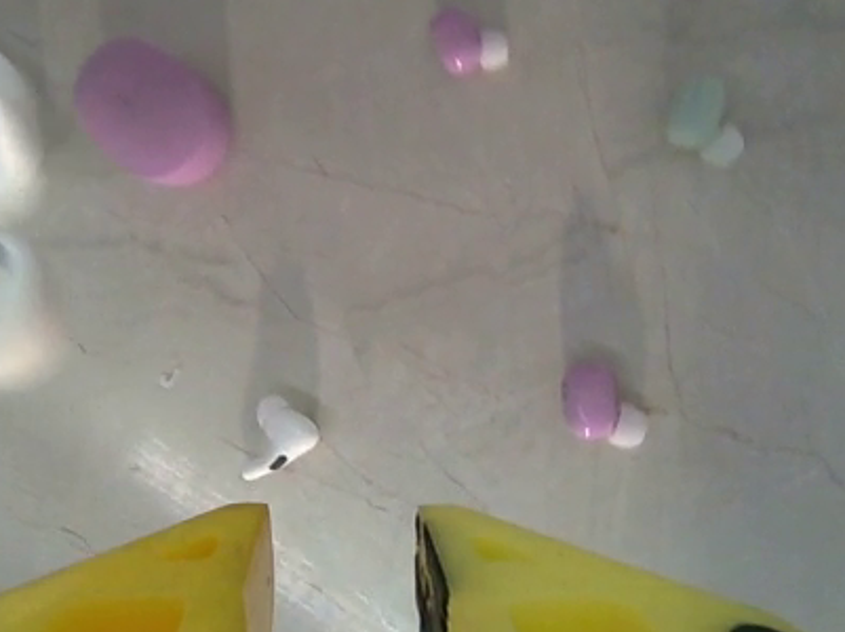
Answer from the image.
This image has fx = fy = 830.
(1) how far do the fingers have to go forward to get to the pink bud seen at column 593, row 403
A) 12.2 cm
B) 35.2 cm
C) 20.8 cm
D) 59.8 cm
Solution: A
(2) Can you see if the pink bud seen at column 593, row 403 is left of the fingertips?
A) Yes
B) No
Solution: B
(3) By how much should the gripper move forward to bring its tips level with the loose white earbud seen at column 281, row 437?
A) 3.3 cm
B) 15.4 cm
C) 7.1 cm
Solution: B
(4) gripper to the loose white earbud seen at column 281, row 437: go left or go right?
A) left
B) right
Solution: A
